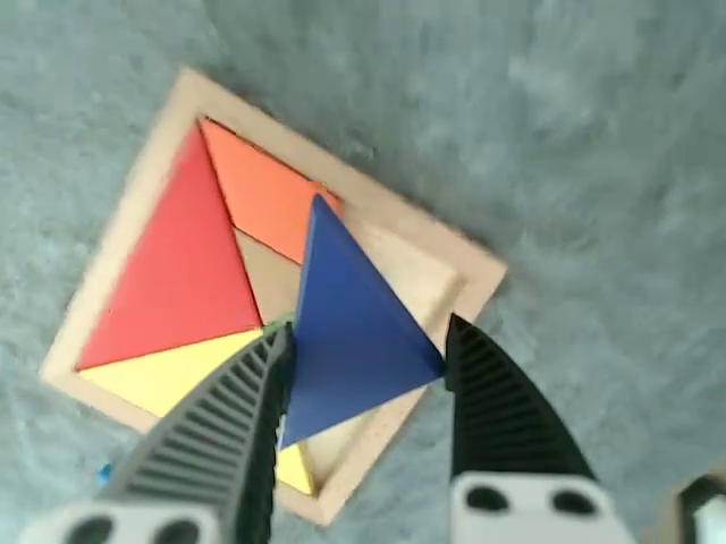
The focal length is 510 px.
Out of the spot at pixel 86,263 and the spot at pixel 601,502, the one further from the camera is the spot at pixel 86,263.
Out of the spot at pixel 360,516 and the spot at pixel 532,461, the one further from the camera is the spot at pixel 360,516.
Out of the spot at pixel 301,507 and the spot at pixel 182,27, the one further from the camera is the spot at pixel 301,507.
